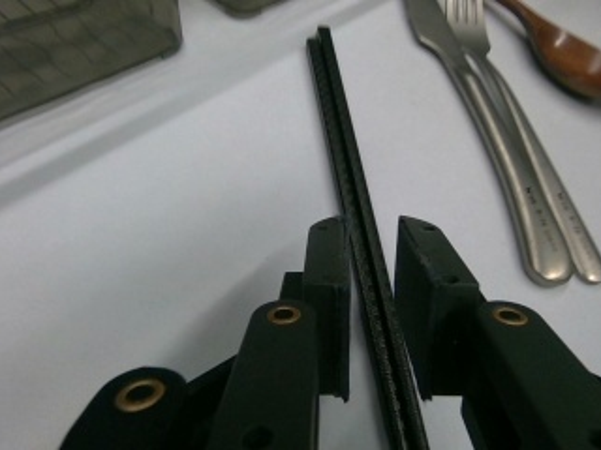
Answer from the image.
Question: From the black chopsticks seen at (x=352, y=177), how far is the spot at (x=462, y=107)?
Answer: 75 millimeters

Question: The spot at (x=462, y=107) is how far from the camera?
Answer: 185 millimeters

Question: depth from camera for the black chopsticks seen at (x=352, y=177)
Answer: 154 millimeters

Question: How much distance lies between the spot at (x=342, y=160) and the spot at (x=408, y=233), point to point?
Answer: 72 millimeters

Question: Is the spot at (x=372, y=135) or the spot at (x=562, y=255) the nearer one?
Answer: the spot at (x=562, y=255)

